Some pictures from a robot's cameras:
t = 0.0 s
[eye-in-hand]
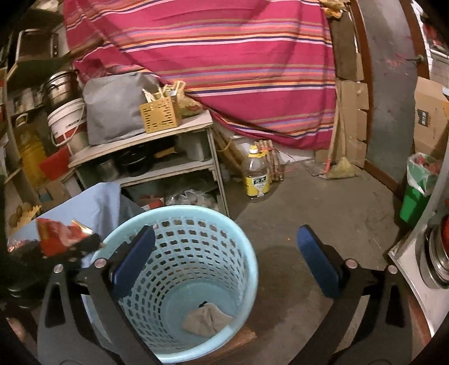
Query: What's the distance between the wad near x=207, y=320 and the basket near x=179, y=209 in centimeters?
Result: 25.0 cm.
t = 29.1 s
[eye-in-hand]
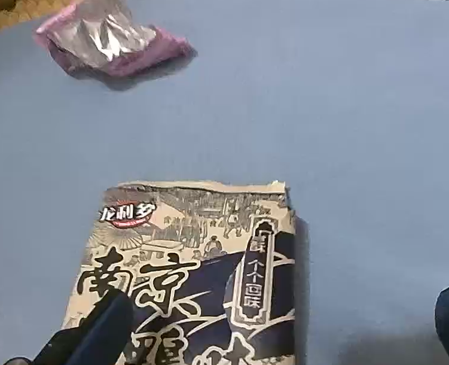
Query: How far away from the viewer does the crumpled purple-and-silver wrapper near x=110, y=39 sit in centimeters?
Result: 22.3 cm.
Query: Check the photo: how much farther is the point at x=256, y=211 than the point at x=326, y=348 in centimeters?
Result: 3.3 cm.
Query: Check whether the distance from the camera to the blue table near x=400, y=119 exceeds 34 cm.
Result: No.
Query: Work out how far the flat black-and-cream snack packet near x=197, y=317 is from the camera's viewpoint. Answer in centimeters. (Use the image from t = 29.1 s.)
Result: 12.4 cm.
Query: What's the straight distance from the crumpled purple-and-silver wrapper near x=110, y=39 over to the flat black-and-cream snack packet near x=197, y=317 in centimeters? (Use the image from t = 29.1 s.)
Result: 18.4 cm.
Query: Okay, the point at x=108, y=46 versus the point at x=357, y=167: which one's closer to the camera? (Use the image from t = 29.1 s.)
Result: The point at x=357, y=167.
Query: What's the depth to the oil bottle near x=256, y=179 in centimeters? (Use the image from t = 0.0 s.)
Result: 96.7 cm.
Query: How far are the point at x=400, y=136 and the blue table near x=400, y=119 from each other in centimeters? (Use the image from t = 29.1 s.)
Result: 1.6 cm.
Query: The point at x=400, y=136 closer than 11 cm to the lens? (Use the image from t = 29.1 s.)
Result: No.
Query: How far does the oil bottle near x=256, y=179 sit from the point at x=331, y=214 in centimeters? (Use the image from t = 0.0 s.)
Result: 49.1 cm.
